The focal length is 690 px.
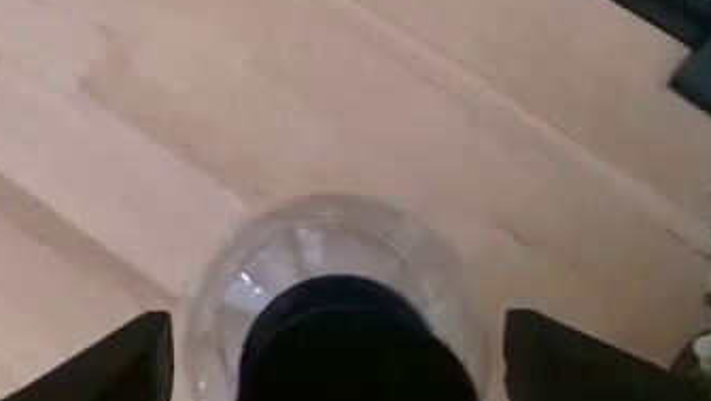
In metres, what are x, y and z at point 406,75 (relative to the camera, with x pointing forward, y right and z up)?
(0.284, 0.020, 0.050)

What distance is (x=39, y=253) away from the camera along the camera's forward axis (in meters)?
0.26

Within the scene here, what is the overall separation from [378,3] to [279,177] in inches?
3.26

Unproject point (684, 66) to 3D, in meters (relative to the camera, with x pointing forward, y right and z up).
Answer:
(0.287, 0.128, 0.052)

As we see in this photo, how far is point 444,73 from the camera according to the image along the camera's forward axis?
0.934ft

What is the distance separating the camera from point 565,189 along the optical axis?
0.922 ft

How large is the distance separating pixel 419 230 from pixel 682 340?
109mm

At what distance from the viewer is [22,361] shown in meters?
0.26

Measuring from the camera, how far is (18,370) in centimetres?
25.8

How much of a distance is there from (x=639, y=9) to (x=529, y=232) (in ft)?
0.34

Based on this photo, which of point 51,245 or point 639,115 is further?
point 639,115

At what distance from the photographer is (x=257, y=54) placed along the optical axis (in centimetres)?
28.1

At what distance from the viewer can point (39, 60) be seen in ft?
0.90

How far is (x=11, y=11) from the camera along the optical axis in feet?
0.91

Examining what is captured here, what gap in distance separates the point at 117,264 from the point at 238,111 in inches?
3.09

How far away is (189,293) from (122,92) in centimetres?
8.8

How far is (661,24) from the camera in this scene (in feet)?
0.96

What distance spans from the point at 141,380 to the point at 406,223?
0.20 m

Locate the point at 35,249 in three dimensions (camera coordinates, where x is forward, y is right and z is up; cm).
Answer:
(26.5, -13.0, -2.0)
